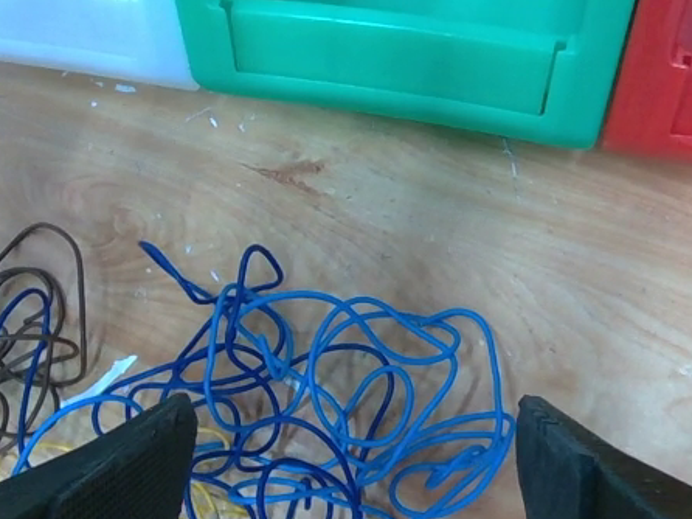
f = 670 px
[INFO] fingertips to the green bin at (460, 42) along approach axis: 0.09 m
[INFO] the green bin lateral side relative to the gripper: right
